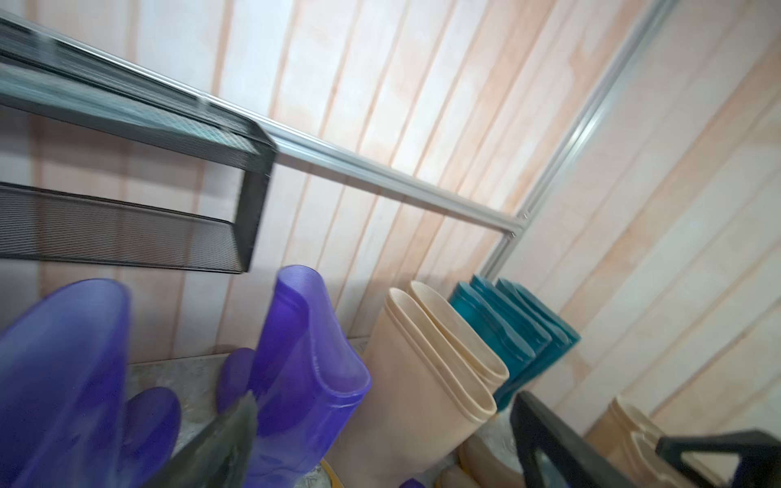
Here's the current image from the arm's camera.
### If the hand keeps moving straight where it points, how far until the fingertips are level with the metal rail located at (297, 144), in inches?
12.7 inches.

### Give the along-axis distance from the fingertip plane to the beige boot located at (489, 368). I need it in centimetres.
16.4 centimetres.

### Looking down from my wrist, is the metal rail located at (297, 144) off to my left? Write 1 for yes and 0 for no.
1

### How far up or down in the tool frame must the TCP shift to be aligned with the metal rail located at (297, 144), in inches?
1.6 inches up.

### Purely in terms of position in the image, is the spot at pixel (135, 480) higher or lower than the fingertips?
Lower.

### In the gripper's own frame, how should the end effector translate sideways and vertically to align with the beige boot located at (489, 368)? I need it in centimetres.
12.4 centimetres to the right; 17.4 centimetres down.

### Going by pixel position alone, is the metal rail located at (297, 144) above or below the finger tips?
Above.

